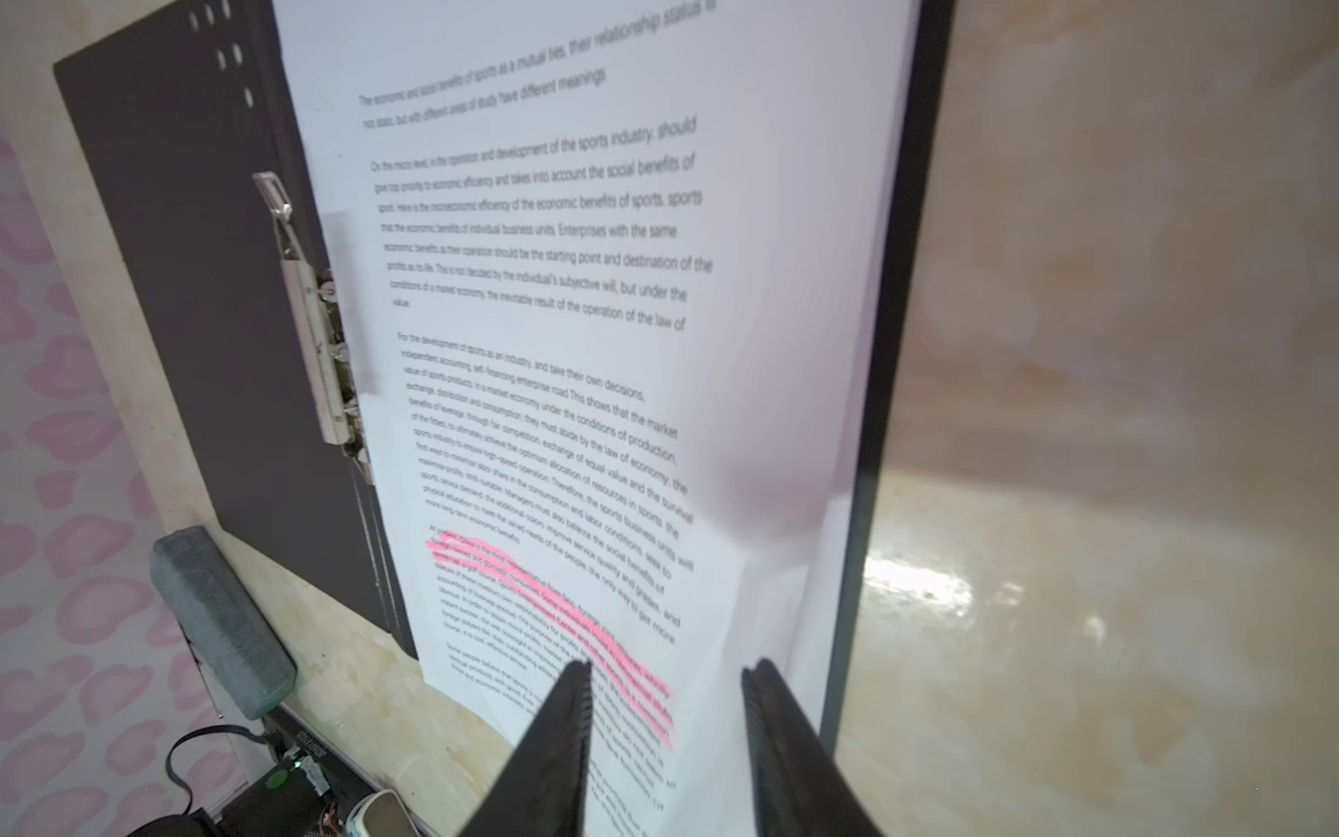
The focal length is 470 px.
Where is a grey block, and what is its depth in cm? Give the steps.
Location: (230, 635)
Edge pixels: (164, 536), (277, 705)
Size in the image = √((277 − 164)² + (705 − 536)²) = 203 px
Physical size ≈ 16.6 cm
Depth = focal length × physical size / size in the image = 470 × 16.6 / 203 = 38.4 cm
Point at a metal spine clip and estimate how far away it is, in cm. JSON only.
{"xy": [314, 303], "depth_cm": 20.0}
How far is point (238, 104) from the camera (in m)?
0.205
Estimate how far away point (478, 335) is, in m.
0.170
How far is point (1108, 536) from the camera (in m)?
0.100
